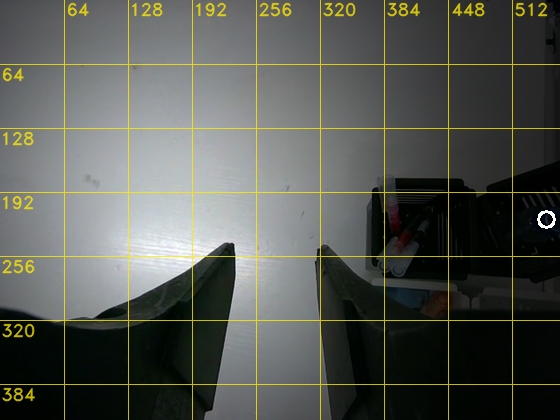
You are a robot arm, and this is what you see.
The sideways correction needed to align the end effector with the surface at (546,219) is 0.22 m right.
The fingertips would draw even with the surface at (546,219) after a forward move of 0.09 m.
